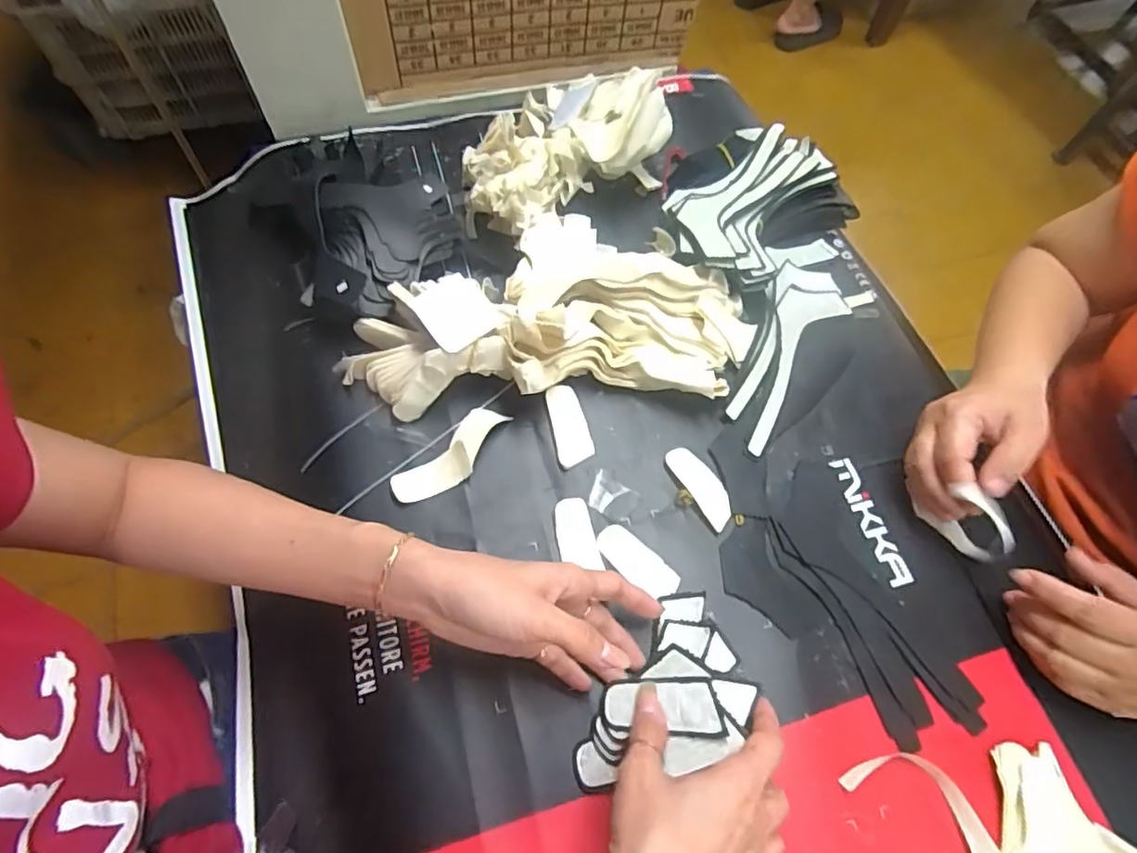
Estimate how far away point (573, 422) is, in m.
0.468
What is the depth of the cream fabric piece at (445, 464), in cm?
45.5
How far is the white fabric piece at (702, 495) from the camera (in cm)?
45.3
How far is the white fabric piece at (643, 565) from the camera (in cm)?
43.0
